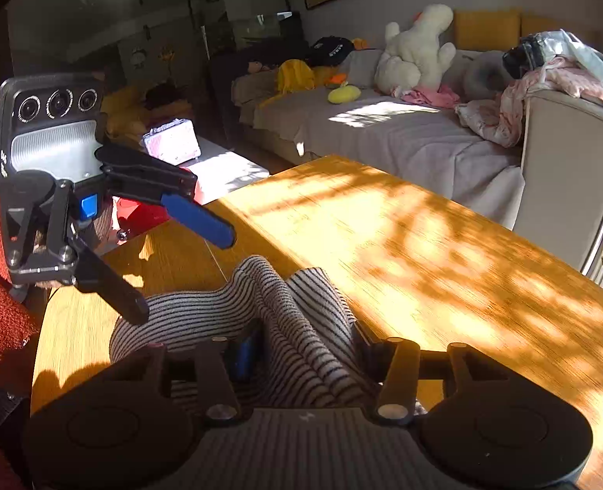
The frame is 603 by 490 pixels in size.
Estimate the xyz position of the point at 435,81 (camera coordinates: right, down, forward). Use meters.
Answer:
(0.604, -0.757, 1.078)

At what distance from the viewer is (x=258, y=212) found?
380 millimetres

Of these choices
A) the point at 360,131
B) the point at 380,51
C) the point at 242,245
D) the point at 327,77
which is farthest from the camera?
the point at 327,77

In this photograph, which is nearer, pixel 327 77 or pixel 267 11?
pixel 327 77

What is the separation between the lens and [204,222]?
190 mm

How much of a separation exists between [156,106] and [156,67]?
1.341m

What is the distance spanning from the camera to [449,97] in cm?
100.7

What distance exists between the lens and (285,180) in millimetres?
450

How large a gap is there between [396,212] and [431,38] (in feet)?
4.267

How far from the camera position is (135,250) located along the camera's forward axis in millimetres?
368

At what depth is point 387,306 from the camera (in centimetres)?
21.9

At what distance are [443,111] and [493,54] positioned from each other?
402 mm

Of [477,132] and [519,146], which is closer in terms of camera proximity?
[519,146]

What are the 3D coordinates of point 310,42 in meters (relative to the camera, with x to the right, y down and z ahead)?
(0.075, -1.909, 2.249)

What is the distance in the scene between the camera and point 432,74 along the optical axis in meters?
1.072

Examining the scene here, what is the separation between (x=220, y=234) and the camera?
7.47 inches

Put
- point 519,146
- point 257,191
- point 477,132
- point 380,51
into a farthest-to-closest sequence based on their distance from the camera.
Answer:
1. point 380,51
2. point 477,132
3. point 519,146
4. point 257,191

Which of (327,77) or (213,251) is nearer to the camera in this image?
(213,251)

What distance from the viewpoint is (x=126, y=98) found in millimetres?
2361

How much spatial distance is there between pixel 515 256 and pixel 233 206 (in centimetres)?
36.1

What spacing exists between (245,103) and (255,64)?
1.494 ft

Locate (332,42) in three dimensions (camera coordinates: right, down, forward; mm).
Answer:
(216, -1480, 1740)

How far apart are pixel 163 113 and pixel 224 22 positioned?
131.2 centimetres
